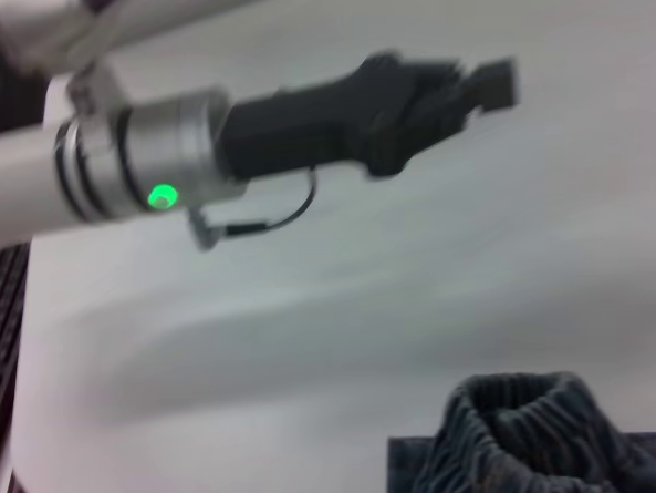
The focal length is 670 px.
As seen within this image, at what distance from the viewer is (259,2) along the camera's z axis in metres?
0.637

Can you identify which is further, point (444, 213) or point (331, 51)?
point (331, 51)

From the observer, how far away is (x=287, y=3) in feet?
2.046

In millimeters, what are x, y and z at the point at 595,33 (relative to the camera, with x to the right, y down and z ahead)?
(199, -158, 500)

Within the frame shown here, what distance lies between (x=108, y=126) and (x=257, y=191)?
19.3 centimetres

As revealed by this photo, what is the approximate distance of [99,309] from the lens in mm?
472

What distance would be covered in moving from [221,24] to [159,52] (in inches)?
2.48

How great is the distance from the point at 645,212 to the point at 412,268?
142mm

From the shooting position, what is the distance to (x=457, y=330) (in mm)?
385

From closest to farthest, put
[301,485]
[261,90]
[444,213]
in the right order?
[301,485]
[444,213]
[261,90]

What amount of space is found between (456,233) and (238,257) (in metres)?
0.151

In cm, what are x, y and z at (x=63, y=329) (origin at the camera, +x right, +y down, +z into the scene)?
(-18.3, 5.7, 47.1)

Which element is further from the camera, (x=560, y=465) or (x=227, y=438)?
(x=227, y=438)

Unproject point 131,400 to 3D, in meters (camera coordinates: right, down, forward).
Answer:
(-0.123, 0.096, 0.422)

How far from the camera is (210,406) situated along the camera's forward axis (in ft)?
1.327

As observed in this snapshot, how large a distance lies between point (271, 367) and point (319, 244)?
3.63 inches

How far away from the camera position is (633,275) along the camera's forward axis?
37.7 centimetres

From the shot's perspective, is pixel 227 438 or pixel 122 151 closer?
pixel 122 151

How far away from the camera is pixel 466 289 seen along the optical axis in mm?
401

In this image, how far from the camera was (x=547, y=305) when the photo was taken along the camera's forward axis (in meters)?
0.379

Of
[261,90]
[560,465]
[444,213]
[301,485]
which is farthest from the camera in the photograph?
[261,90]

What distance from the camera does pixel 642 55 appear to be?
475 mm

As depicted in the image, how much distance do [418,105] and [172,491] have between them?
0.823 ft
